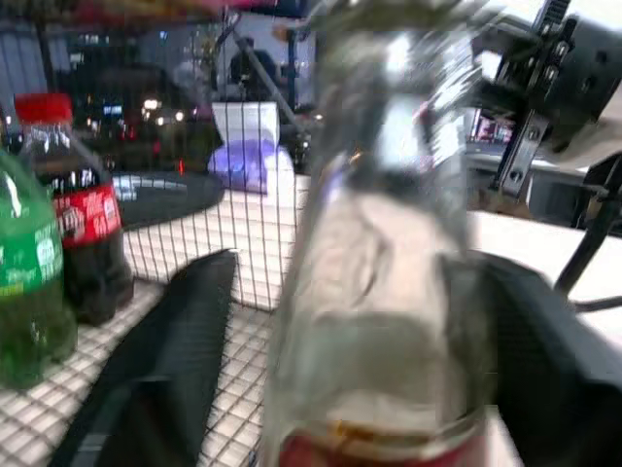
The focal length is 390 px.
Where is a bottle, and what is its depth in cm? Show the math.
Position in the image: (98, 274)
Edges: (41, 95), (114, 311)
Apparent size = √((114 - 41)² + (311 - 95)²) = 228 px
Physical size ≈ 15.6 cm
Distance = focal length · physical size / apparent size = 390 · 15.6 / 228 = 26.7 cm
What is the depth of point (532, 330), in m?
0.068
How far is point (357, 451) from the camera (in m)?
0.071
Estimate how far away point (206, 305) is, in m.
0.077
